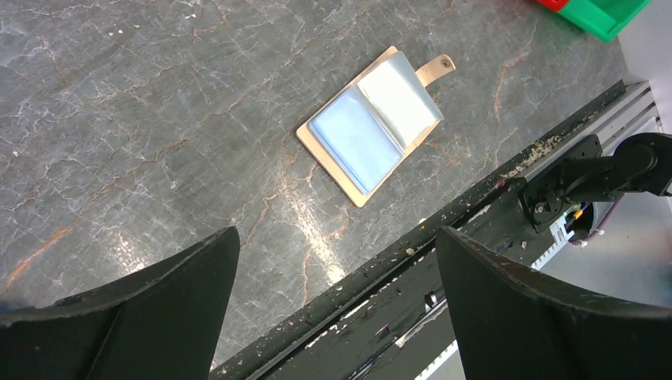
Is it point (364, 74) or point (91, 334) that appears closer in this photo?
point (91, 334)

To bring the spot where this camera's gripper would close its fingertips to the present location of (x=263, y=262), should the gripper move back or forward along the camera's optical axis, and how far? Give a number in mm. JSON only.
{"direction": "forward", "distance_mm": 174}

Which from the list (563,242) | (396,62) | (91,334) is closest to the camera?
(91,334)

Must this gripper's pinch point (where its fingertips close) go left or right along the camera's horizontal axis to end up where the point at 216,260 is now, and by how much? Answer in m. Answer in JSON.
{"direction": "left", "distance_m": 0.042}

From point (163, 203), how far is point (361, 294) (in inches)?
8.53

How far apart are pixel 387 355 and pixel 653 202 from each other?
1.950 feet

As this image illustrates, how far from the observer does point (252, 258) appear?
31.9 centimetres

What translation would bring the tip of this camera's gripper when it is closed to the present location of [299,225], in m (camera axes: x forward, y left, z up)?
(0.190, 0.039, -0.015)

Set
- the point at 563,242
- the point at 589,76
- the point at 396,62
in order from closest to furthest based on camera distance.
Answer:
1. the point at 396,62
2. the point at 563,242
3. the point at 589,76

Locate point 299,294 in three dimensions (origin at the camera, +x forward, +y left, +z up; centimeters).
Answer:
(33.8, 4.1, -10.1)

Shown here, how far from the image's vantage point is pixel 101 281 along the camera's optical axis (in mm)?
269

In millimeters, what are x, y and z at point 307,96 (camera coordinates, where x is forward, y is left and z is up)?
(345, 34, 96)

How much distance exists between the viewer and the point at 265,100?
12.89 inches

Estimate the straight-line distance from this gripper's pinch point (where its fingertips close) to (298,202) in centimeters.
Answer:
19.4

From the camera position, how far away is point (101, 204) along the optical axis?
0.888 feet

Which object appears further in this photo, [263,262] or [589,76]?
[589,76]

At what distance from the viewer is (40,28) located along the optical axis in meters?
0.257

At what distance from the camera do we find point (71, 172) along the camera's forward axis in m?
0.263

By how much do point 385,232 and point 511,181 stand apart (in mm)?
214

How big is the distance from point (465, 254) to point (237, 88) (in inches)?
10.66

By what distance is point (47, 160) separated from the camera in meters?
0.257

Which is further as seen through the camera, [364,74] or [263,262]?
[364,74]

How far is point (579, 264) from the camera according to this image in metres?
0.524

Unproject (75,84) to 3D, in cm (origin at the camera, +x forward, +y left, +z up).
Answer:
(26.5, 20.8, 8.4)

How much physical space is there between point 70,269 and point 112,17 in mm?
204

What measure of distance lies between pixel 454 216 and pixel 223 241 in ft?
1.160

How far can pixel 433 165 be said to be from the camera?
410mm
